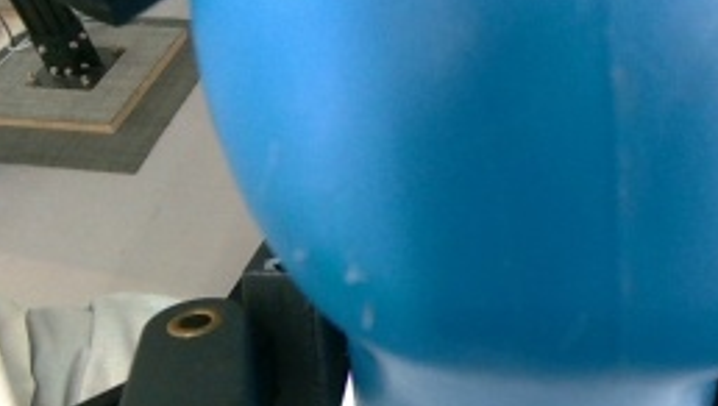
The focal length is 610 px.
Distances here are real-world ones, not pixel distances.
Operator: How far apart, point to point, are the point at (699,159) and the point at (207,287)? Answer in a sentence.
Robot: Between the point at (699,159) and the point at (207,287), the distance is 3.8 ft.
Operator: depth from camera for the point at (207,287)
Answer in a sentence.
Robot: The distance from the camera to the point at (207,287) is 3.7 ft.
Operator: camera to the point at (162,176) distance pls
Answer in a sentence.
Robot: In this image, the depth of the point at (162,176) is roughly 4.5 ft.
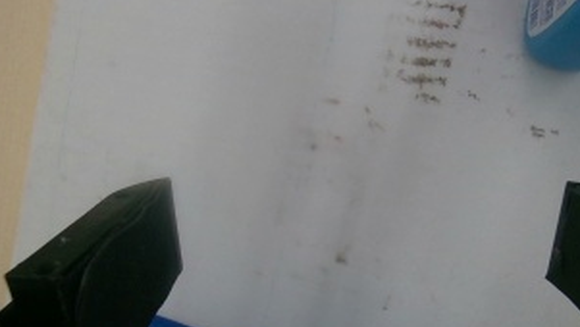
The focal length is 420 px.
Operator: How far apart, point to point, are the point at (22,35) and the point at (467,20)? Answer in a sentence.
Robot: Between the point at (22,35) and the point at (467,20), the distance is 1.1 ft.
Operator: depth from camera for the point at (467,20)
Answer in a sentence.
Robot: The distance from the camera to the point at (467,20) is 0.8 ft.
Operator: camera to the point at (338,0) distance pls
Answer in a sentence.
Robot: In this image, the depth of the point at (338,0) is roughly 0.9 ft.
